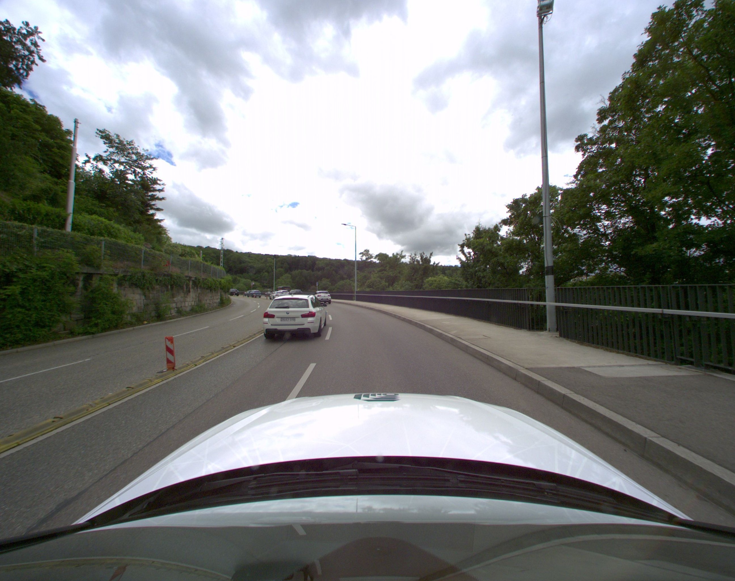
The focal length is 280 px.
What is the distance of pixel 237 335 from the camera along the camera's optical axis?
10.3 m

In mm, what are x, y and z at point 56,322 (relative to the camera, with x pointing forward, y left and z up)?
(9177, 10540, -1124)

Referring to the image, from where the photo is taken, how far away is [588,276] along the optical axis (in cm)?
1314

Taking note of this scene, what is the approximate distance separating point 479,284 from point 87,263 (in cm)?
1844

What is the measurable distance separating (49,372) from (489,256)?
53.7 ft

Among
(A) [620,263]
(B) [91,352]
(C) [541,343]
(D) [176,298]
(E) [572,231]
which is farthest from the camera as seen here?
(D) [176,298]

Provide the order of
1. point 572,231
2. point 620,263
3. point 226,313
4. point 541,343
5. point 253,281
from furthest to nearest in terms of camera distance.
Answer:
1. point 253,281
2. point 226,313
3. point 572,231
4. point 620,263
5. point 541,343

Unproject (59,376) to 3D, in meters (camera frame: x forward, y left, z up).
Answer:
(5.61, 6.38, -1.76)

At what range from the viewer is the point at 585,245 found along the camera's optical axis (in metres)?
9.36

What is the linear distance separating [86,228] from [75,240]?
5.90 meters

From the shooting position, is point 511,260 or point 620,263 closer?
point 620,263

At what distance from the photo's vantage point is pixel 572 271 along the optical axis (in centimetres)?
1334

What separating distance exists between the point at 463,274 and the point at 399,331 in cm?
988

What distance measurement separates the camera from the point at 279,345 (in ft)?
26.4

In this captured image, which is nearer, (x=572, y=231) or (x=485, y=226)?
(x=572, y=231)

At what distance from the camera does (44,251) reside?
31.6 ft

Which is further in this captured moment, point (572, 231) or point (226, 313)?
point (226, 313)

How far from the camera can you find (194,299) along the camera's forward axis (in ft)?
64.5

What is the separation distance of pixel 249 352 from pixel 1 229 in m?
8.59

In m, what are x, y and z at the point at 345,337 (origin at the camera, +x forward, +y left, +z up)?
(9.17, 0.91, -1.59)

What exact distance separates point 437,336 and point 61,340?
498 inches

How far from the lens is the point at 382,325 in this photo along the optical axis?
12.1m

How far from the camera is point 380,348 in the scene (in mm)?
7241
